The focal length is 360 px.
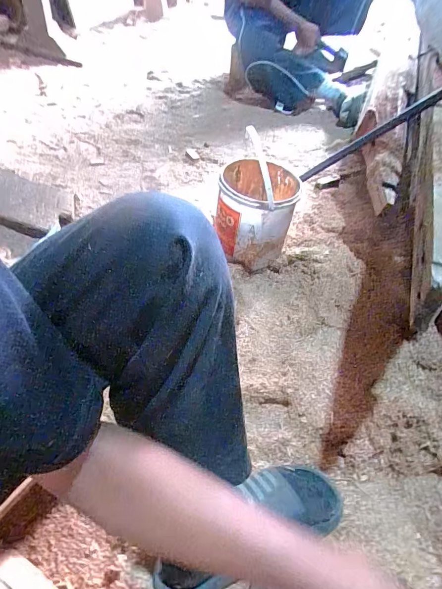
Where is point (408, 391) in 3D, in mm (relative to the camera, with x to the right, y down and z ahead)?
(345, 179, 658)

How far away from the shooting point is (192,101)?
1.566m

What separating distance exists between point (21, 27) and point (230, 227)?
1.915 meters

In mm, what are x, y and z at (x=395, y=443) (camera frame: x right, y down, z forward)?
(282, 242, 580)

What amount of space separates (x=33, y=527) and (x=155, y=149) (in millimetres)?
1146

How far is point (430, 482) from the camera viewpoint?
0.569 meters

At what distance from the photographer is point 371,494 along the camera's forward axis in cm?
56.0

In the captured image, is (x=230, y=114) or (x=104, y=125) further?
(x=230, y=114)

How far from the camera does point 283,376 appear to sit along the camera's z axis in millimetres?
674

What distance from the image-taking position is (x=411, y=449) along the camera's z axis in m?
0.576

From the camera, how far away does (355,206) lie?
3.197 ft

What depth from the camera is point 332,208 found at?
0.991 metres

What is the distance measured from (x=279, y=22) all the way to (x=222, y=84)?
0.398 m

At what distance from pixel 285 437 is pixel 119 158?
1.021 metres

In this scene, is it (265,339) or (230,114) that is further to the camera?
(230,114)

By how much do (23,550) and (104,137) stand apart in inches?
49.34

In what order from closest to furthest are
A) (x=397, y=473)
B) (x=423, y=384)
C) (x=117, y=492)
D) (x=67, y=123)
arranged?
1. (x=117, y=492)
2. (x=397, y=473)
3. (x=423, y=384)
4. (x=67, y=123)

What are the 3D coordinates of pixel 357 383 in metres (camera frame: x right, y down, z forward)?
(0.254, 0.166, 0.668)

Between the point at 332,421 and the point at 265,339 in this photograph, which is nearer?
the point at 332,421

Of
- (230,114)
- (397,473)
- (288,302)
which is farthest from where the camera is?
(230,114)

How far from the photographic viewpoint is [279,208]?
727mm

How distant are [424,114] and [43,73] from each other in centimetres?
184.1

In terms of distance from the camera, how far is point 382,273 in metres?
0.778
